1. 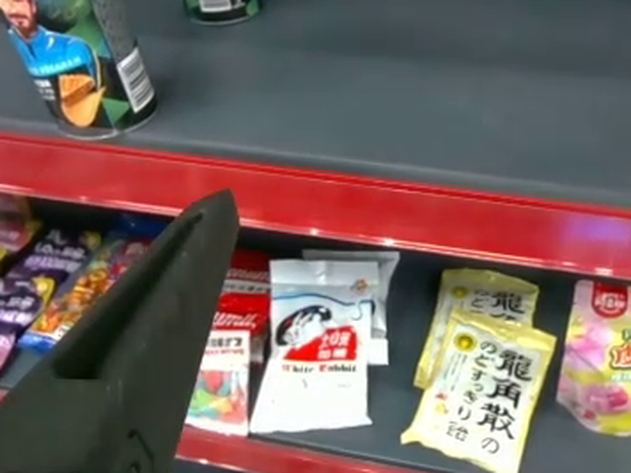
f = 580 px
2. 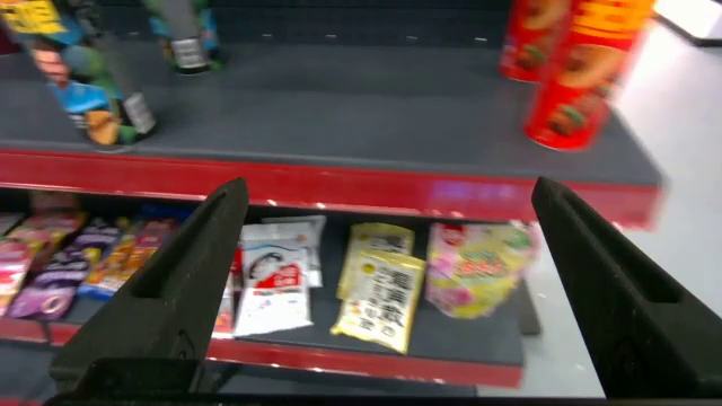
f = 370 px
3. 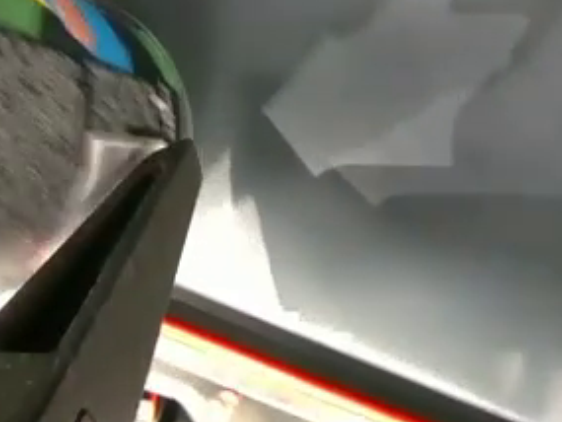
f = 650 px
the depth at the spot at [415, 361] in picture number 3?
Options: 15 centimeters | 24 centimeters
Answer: 15 centimeters
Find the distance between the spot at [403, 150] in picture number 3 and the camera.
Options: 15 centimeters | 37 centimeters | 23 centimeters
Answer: 15 centimeters
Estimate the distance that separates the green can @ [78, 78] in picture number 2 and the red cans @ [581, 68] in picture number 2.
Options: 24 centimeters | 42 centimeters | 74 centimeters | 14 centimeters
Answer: 42 centimeters
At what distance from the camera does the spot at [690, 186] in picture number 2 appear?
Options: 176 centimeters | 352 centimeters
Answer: 176 centimeters
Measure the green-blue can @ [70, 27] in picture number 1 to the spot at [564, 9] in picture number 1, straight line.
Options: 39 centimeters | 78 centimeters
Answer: 39 centimeters
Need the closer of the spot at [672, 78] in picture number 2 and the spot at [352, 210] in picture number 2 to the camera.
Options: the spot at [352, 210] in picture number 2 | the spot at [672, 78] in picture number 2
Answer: the spot at [352, 210] in picture number 2
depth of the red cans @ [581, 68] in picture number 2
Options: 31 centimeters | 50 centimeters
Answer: 31 centimeters
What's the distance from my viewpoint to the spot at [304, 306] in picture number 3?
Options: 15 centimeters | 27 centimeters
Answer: 15 centimeters
